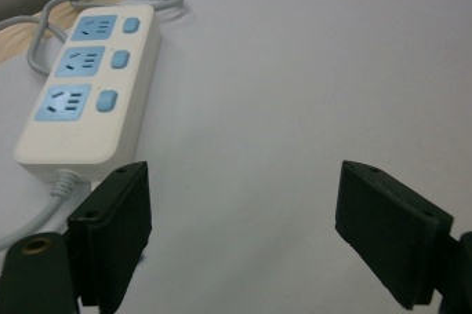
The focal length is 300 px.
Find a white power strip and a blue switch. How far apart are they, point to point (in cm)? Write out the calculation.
White power strip: at (82, 130), depth ~ 19.7 cm
Blue switch: at (108, 95), depth ~ 20.9 cm
Offset in the image plane ~ 2.9 cm
Depth offset = 20.9 - 19.7 = 1.2 cm
Straight-line distance = sqrt(offset in the image plane**2 + depth offset**2) = sqrt(2.9**2 + 1.2**2) = 3.1 cm
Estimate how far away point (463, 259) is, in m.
0.061
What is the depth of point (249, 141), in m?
0.218
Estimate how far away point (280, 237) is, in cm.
17.9
